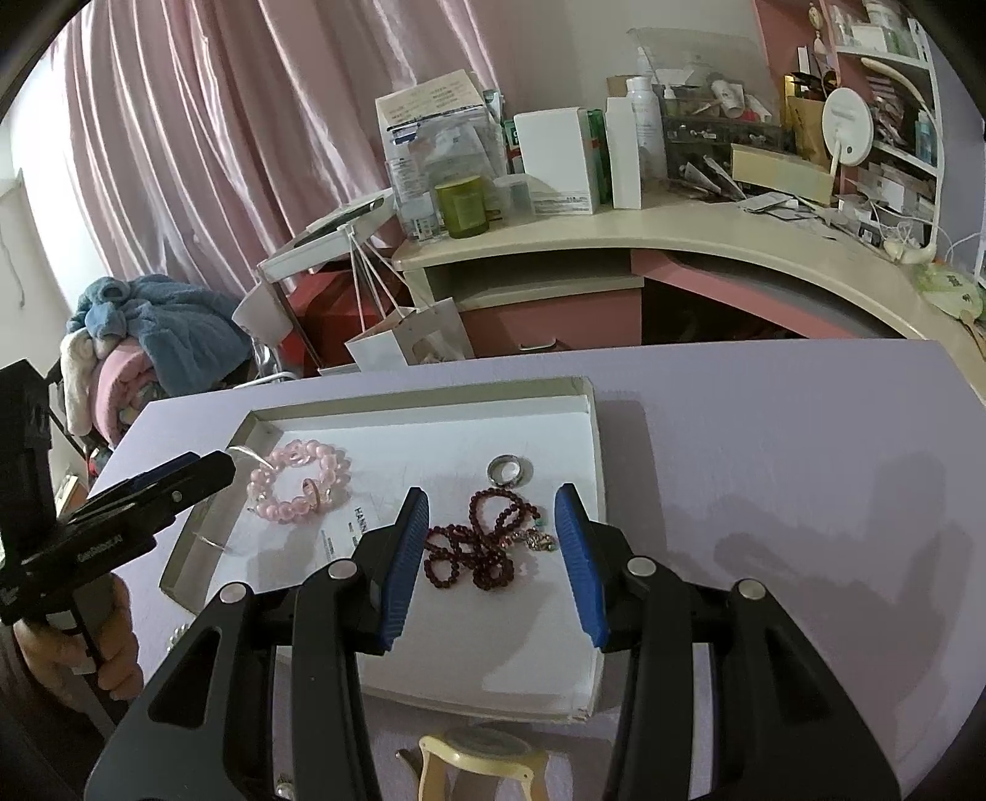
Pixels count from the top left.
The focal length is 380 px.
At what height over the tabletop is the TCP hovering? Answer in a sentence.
To bring its tips level with the tabletop, the hand must descend 7.1 centimeters.

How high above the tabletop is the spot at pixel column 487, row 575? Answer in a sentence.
Relative to the tabletop, the height of the spot at pixel column 487, row 575 is 0.0 centimeters.

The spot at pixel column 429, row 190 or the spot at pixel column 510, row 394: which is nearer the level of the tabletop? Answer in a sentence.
The one that's lower is the spot at pixel column 510, row 394.

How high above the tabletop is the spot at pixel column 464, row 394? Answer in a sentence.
The spot at pixel column 464, row 394 is 2.1 centimeters above the tabletop.

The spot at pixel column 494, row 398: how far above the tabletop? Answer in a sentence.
Measured up from the tabletop, the spot at pixel column 494, row 398 is at 1.6 centimeters.

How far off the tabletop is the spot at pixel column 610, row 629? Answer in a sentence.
Measured up from the tabletop, the spot at pixel column 610, row 629 is at 10.3 centimeters.

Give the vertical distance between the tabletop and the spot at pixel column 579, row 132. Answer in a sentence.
The spot at pixel column 579, row 132 is 13.4 centimeters above the tabletop.

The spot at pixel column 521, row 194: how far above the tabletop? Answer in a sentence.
Measured up from the tabletop, the spot at pixel column 521, row 194 is at 3.8 centimeters.

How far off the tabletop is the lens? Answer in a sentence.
The lens's height over the tabletop is 18.3 centimeters.

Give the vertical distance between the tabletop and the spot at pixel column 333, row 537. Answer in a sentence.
Relative to the tabletop, the height of the spot at pixel column 333, row 537 is 0.0 centimeters.

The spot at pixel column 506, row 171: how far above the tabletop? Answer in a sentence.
Measured up from the tabletop, the spot at pixel column 506, row 171 is at 8.2 centimeters.

